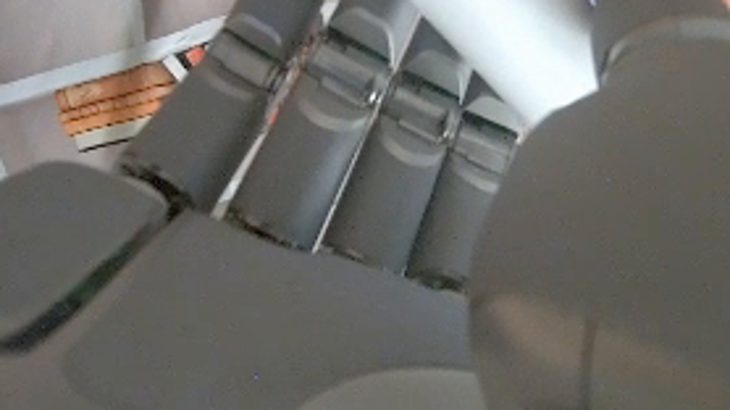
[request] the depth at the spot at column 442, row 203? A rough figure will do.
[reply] Its depth is about 12 centimetres.
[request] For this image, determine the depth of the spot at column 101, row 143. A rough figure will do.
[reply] Close to 61 centimetres.
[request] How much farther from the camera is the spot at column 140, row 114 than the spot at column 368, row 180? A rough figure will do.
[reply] The gap is 48 centimetres.
